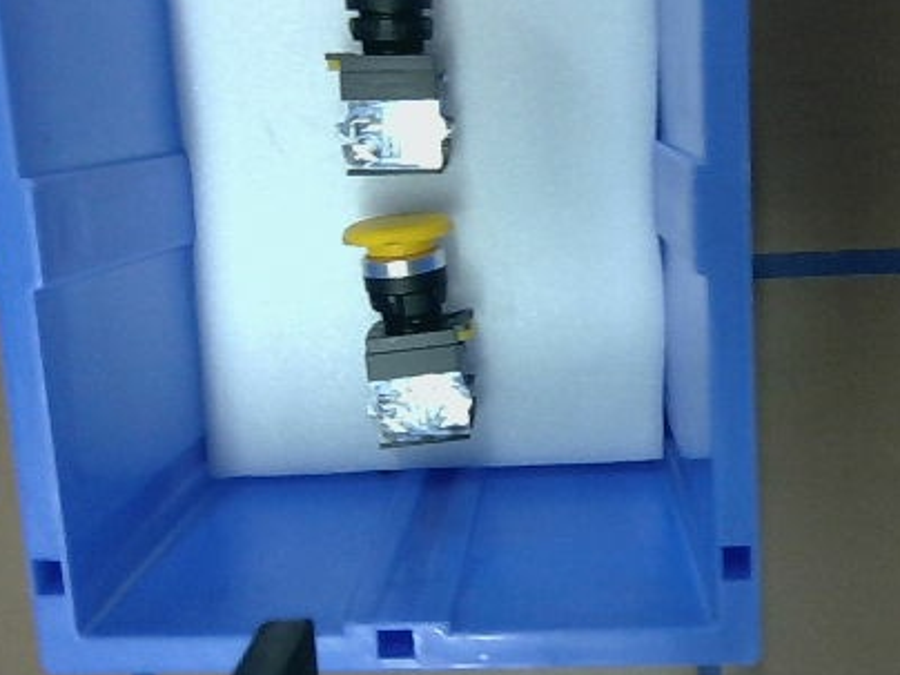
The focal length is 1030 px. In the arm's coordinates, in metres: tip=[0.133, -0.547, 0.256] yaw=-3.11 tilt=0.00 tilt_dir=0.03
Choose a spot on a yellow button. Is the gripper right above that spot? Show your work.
Yellow button: at (393, 237)
Where the gripper would land: (601, 356)
Offset right in the image ≈ -0.071 m
Offset up in the image ≈ 0.048 m
Image right, in the arm's axes = (cos(yaw), sin(yaw)) = (cos(-3.11), sin(-3.11)) = (-1.000, -0.032)
Image up, in the arm's axes = (-sin(yaw), cos(yaw)) = (0.032, -1.000)
Move = offset right × image right + offset up × image up = -0.071 × (-1.000, -0.032) + 0.048 × (0.032, -1.000) = (0.073, -0.046) m
Goal = tip + move = (0.133, -0.547) + (0.073, -0.046) = (0.206, -0.593) m
Distance to move = √(0.073² + (-0.046)²) = 0.086 m
Lined up (within 0.02 m)? 0.086 ≥ 0.02, so no
